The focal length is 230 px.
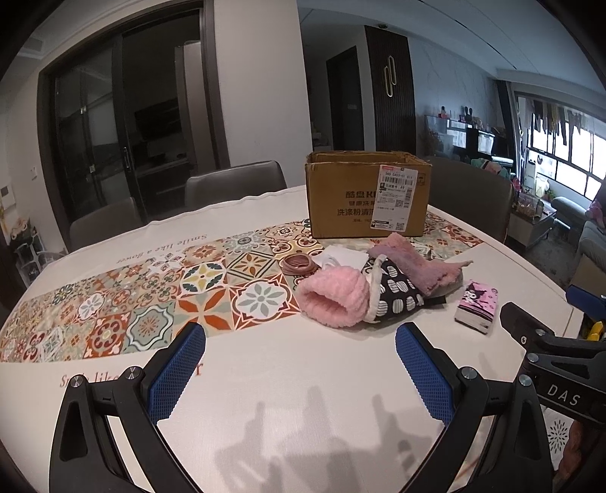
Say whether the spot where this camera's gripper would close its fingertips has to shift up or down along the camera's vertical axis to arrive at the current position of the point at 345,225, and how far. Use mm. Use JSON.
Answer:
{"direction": "up", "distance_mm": 97}

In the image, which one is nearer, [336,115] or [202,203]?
[202,203]

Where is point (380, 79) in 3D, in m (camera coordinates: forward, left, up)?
(1.993, -0.935, 2.066)

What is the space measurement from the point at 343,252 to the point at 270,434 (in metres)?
0.302

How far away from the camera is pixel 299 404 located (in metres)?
0.187

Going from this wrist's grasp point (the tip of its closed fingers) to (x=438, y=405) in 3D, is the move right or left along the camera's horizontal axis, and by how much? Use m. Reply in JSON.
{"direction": "right", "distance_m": 0.049}

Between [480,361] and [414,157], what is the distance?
0.408 metres

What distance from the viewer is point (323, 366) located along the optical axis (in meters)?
0.221

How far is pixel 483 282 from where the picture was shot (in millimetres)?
289

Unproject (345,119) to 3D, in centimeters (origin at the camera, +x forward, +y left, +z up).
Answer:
(294.5, -66.1, 202.7)

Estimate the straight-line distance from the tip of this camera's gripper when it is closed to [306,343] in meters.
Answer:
0.134

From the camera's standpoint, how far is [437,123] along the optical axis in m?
2.368

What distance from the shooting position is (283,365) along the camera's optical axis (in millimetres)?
227

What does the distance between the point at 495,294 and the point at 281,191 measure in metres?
0.690

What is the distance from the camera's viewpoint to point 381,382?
0.642 feet

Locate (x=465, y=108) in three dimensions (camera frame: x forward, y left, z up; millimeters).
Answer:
(2408, -2613, 2361)

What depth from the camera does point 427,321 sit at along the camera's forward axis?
0.250 metres

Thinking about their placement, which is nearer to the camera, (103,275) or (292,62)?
(103,275)

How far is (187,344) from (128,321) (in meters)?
0.309

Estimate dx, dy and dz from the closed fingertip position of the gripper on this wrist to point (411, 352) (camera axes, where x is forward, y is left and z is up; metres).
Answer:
(-0.042, -0.049, -0.007)

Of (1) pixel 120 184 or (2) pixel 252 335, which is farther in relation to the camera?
(1) pixel 120 184

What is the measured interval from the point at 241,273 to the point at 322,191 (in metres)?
0.199

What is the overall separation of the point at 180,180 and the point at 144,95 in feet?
5.088

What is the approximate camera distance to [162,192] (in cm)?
290.9

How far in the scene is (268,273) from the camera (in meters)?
0.370

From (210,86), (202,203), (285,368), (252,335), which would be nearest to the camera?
(285,368)

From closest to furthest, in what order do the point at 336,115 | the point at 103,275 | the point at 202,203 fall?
1. the point at 103,275
2. the point at 202,203
3. the point at 336,115
